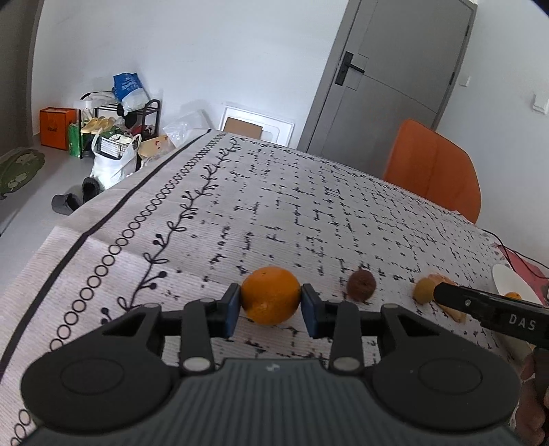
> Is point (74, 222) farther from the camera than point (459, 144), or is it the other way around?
Point (459, 144)
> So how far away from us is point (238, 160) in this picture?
36.0 cm
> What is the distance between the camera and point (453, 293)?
15.0 cm
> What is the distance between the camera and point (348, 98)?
143.2 cm
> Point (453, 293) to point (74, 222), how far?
31.2 cm
